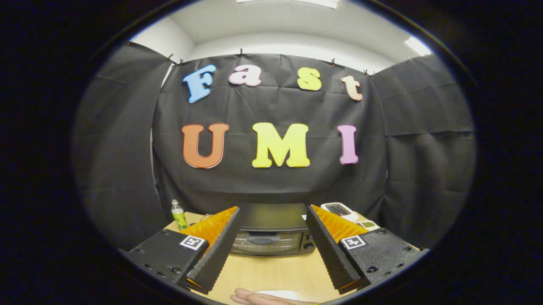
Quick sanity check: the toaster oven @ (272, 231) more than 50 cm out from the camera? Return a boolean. false
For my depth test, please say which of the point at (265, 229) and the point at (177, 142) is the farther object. That would be the point at (177, 142).
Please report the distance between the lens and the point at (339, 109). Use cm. 80.4 cm.
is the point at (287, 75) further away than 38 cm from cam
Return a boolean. true
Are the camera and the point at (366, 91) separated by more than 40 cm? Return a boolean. true
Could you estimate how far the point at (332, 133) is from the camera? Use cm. Approximately 79.1 cm.
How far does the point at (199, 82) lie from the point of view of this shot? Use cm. I'd say 71.3 cm.
